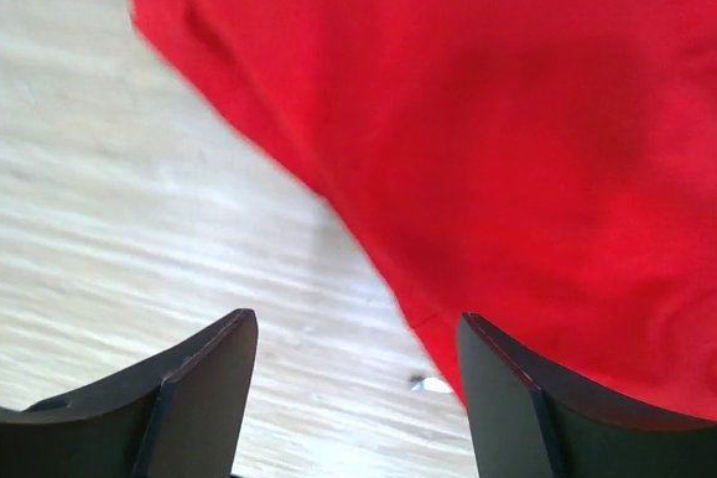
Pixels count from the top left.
the red cloth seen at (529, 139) offset left or right of the fingertips	72 millimeters right
